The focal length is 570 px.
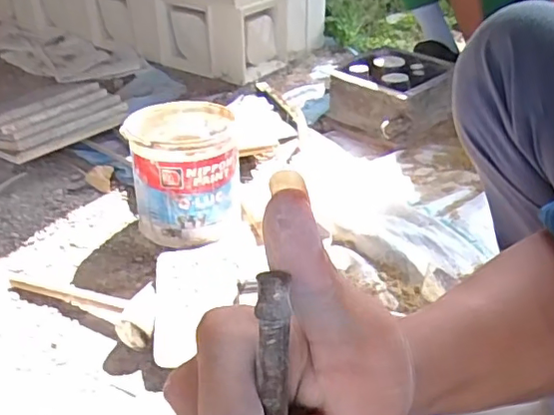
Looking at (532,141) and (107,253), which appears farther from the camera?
(107,253)

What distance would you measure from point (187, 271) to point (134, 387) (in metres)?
0.160

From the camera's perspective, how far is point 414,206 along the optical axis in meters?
1.038

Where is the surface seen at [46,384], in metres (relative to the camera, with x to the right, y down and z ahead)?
(-0.289, 0.222, 0.716)

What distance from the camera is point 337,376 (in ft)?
0.634

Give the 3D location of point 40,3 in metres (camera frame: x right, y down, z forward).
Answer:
(-0.712, -0.614, 1.716)

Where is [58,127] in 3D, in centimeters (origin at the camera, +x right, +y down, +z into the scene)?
(-43.3, -15.9, 112.9)

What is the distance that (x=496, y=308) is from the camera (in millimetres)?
295

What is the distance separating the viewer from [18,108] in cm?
113.7

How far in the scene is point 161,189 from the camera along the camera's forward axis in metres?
0.862

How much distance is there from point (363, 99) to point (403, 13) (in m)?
1.077

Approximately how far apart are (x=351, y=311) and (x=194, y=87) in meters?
1.339

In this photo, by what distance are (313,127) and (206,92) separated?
1.030 feet

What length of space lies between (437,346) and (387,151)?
0.979 m

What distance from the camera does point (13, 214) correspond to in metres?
1.017

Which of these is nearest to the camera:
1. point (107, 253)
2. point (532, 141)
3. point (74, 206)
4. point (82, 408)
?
point (532, 141)

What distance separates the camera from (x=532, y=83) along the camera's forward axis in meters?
0.460

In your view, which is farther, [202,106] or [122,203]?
[122,203]

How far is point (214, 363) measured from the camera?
0.590 ft

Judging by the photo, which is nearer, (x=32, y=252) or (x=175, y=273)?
(x=175, y=273)

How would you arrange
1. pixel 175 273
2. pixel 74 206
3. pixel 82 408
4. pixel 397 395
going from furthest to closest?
pixel 74 206, pixel 175 273, pixel 82 408, pixel 397 395

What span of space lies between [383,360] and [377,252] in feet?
2.371

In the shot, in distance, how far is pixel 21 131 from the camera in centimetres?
109.8
